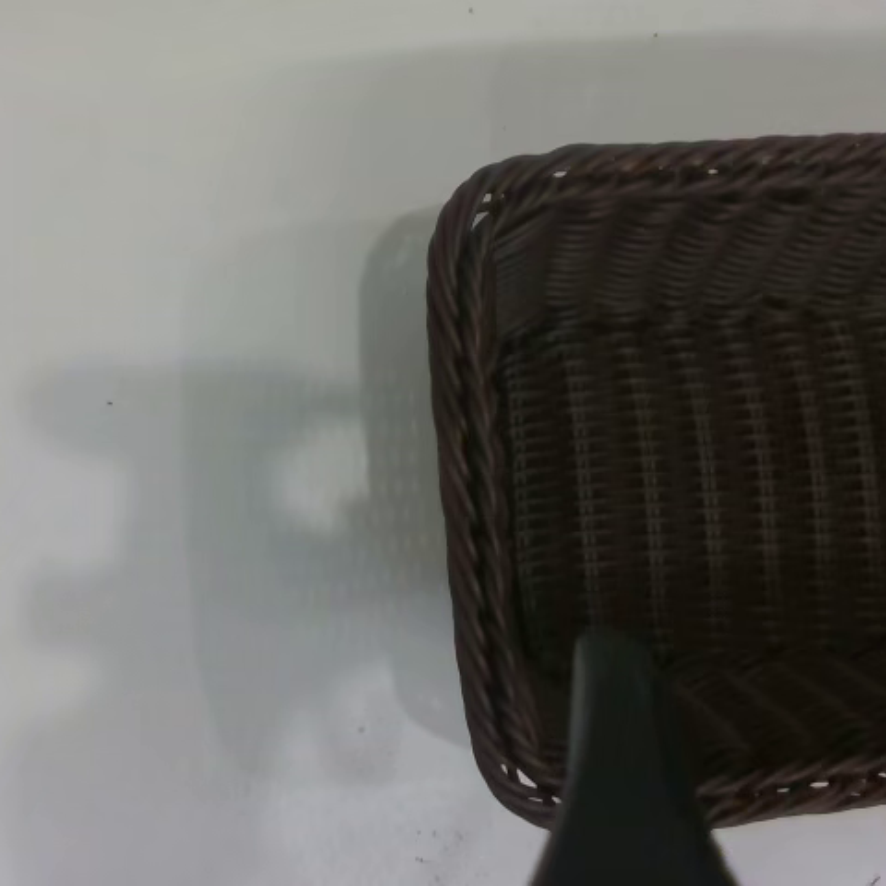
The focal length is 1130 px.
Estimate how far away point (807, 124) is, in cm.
44.7
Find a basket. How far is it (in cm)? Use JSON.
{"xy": [713, 355], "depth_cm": 42.5}
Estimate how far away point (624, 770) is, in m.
0.097
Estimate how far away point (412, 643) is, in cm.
41.8
